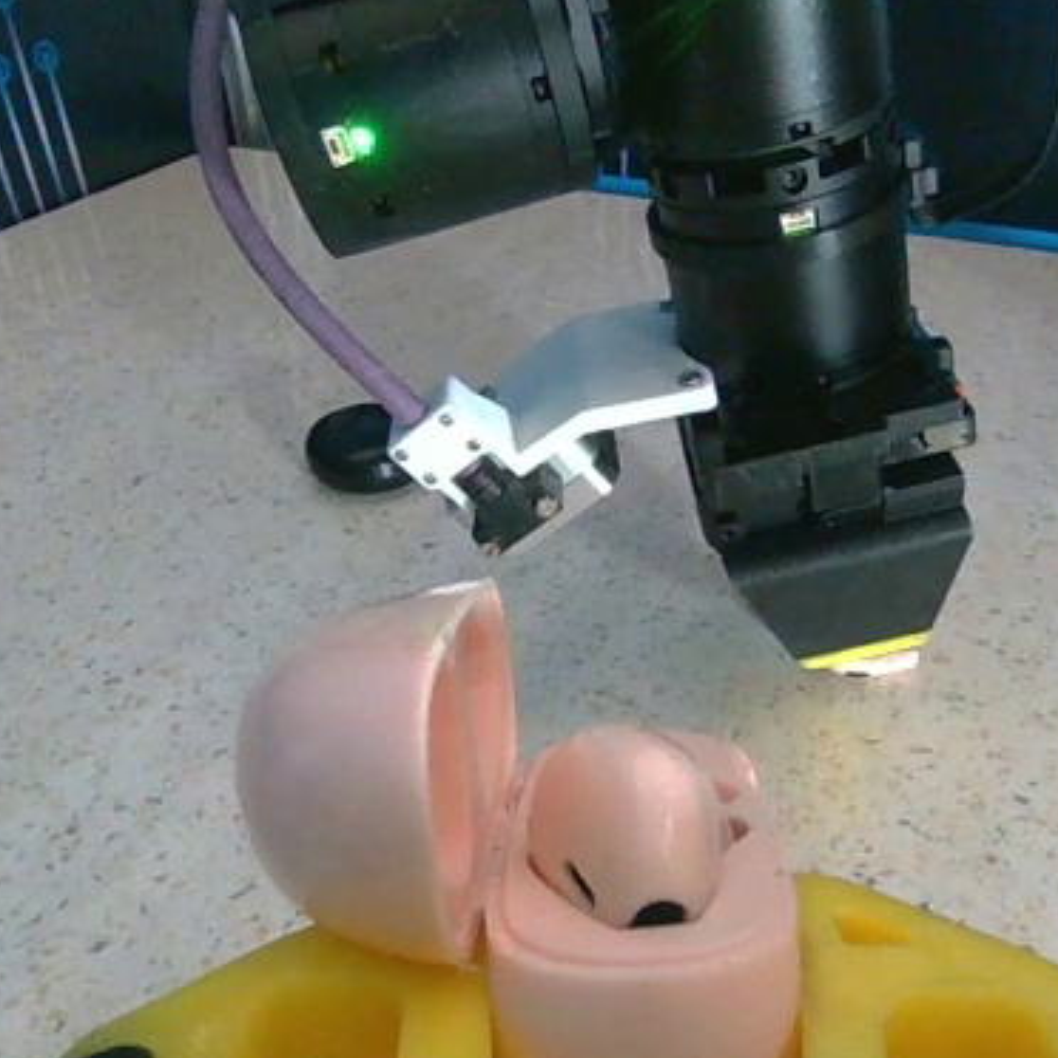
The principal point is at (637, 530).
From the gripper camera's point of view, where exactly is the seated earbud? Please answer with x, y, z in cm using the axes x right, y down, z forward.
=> [-0.1, 1.8, 6.7]
